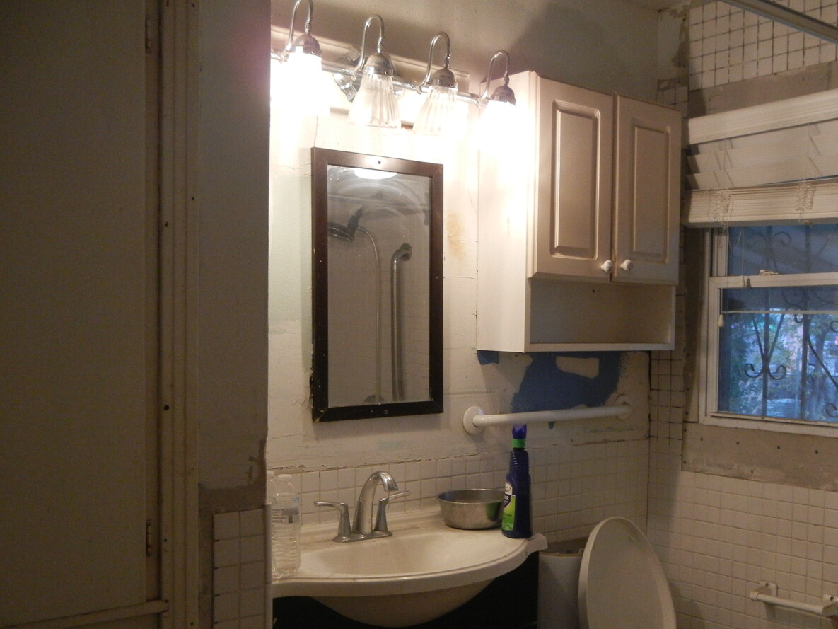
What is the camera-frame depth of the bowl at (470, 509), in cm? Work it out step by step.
Opposite edges: (438, 500), (503, 500)
Real size across the line of sight ~ 16.2 cm
Size in the image = 503 - 438 = 65 px
Focal length ~ 1000 px
Depth = focal length * real size / size in the image = 1000 * 16.2 / 65 = 249.2 cm
